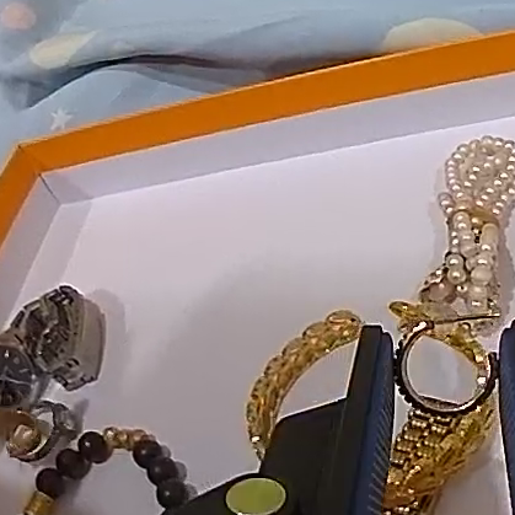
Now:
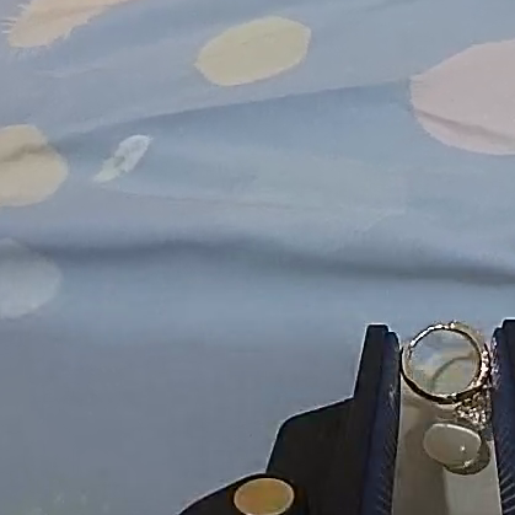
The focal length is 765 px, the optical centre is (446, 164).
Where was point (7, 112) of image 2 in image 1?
out of view
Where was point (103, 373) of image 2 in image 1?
out of view
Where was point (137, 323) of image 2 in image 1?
out of view
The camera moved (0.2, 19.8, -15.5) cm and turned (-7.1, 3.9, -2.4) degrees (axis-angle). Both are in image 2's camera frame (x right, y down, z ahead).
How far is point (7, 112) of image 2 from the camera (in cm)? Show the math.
In image 1: out of view, so can't triangulate
Depth by eye ≈ 21.9 cm
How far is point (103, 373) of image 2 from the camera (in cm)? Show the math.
In image 1: out of view, so can't triangulate
Depth by eye ≈ 14.9 cm
